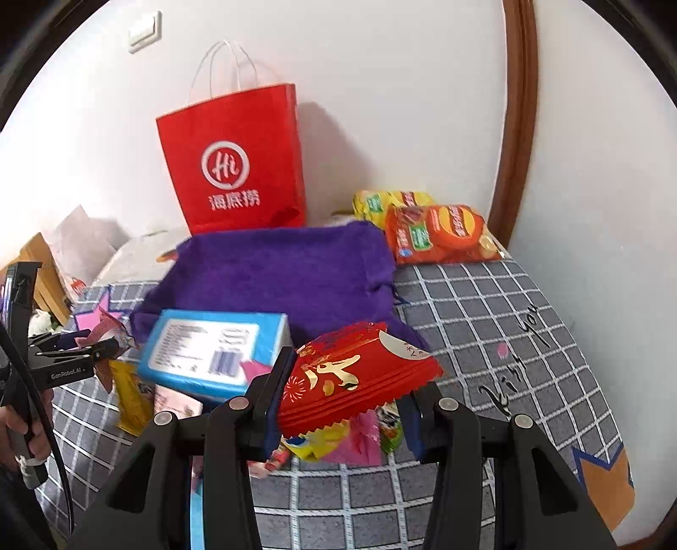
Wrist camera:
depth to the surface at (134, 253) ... 46 cm
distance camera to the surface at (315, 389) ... 8 cm
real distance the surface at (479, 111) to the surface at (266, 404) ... 63 cm
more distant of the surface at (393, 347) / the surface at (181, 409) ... the surface at (181, 409)
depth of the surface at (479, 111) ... 41 cm
